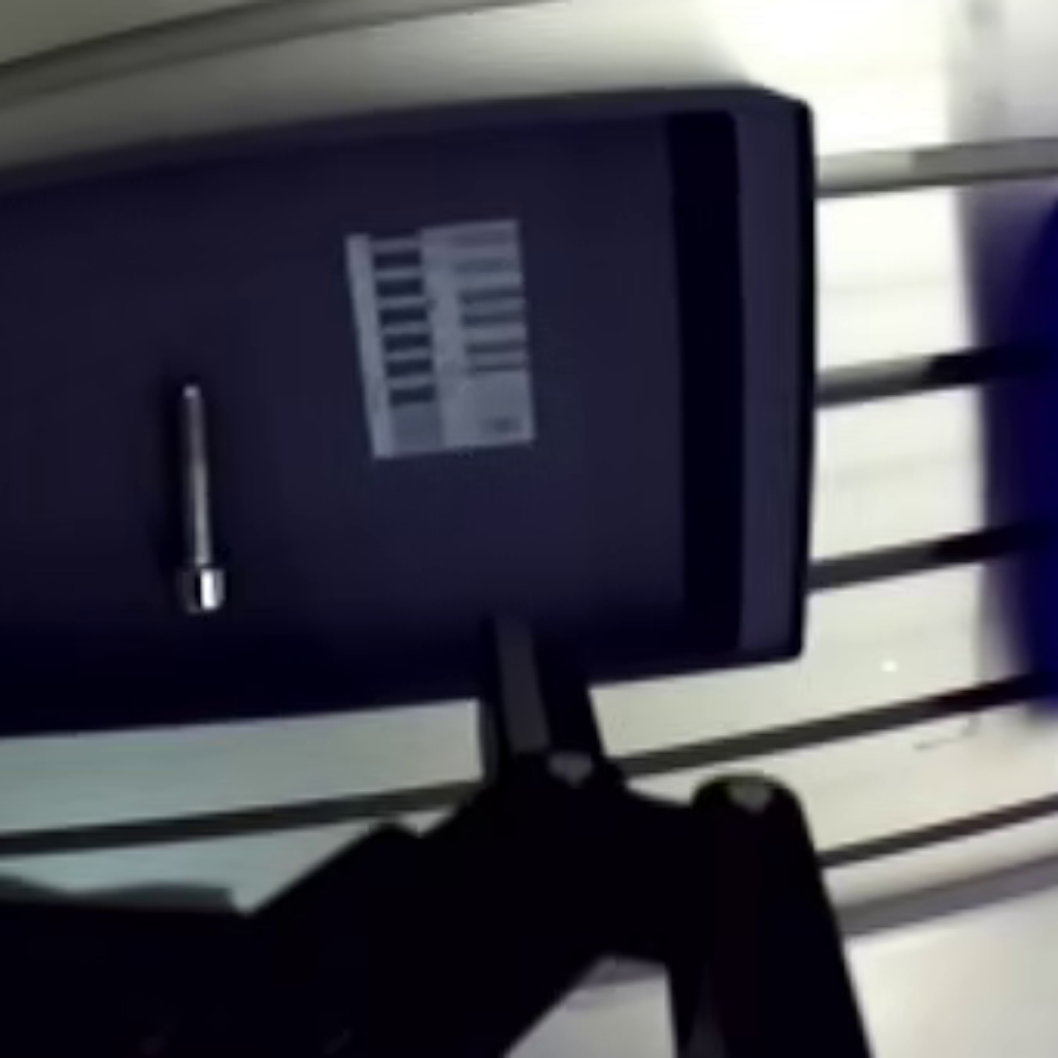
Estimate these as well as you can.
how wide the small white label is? Somewhere near 3.5 cm.
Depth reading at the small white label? The camera is 24.5 cm from the small white label.
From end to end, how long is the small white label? Around 5.0 cm, longest side.
